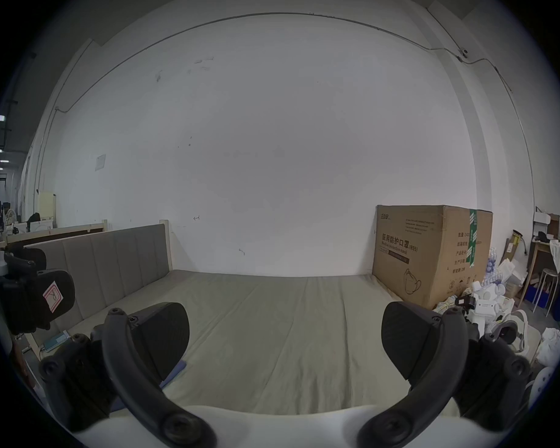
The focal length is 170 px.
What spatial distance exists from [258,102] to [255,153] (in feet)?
1.323

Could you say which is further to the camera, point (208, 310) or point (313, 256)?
point (313, 256)

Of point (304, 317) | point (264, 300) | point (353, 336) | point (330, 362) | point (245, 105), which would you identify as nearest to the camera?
point (330, 362)

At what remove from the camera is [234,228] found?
1.125 m

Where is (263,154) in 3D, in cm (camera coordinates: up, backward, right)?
(45.0, -107.1, -10.9)

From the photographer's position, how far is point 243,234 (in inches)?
44.30

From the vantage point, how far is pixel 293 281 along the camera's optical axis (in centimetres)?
104.2

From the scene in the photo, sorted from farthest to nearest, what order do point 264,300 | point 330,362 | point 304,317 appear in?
point 264,300, point 304,317, point 330,362

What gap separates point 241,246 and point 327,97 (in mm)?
1228

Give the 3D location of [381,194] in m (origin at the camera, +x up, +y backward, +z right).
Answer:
(0.206, -1.057, 0.705)

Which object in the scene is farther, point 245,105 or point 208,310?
point 245,105

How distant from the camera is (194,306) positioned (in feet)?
2.266

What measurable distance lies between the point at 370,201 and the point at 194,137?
1.341 metres

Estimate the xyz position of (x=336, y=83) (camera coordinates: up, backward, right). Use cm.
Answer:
(106.2, -98.5, 41.7)

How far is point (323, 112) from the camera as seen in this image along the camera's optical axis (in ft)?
3.346

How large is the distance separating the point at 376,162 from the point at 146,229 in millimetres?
1589

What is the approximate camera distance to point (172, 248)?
1.157m

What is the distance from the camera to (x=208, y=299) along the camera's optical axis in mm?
770

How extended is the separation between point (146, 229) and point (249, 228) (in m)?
0.688

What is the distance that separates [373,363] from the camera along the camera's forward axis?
355 mm

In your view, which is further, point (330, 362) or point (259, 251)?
point (259, 251)

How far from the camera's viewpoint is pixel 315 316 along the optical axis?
65.4 centimetres

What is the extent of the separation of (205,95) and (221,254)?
48.68 inches
